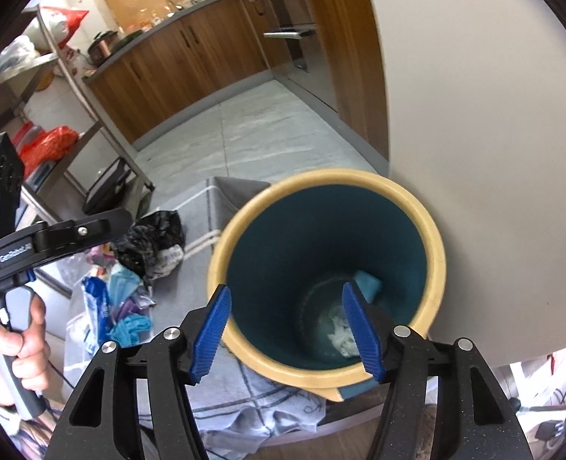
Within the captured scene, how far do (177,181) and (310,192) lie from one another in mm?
850

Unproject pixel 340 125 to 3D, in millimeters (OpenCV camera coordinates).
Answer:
(194, -357, 713)

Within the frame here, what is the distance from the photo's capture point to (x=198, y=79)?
4.179ft

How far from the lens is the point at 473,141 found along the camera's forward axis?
12.1 cm

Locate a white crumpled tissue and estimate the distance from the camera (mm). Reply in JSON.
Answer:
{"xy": [338, 335], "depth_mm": 384}

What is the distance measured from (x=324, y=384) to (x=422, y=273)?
0.148 metres

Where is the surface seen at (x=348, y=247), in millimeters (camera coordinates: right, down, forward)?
(114, 30, 386)

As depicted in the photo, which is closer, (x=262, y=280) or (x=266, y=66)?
(x=262, y=280)

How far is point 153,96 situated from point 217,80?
48.3 centimetres

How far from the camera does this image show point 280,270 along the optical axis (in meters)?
0.384

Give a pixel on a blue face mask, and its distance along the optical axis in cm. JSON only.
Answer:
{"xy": [368, 282], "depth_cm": 40.6}

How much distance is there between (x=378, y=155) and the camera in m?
0.541

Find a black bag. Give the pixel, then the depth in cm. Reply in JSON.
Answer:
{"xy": [148, 241], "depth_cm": 29.6}

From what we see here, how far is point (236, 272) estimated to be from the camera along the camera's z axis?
0.941 feet

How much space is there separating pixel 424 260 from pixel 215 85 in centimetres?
167.7

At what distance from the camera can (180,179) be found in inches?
37.72

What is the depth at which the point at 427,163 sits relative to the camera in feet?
0.653

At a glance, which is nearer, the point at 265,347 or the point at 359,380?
the point at 359,380

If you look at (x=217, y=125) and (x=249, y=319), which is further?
(x=217, y=125)

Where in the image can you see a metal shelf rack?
(80, 94)

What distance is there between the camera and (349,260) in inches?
16.46
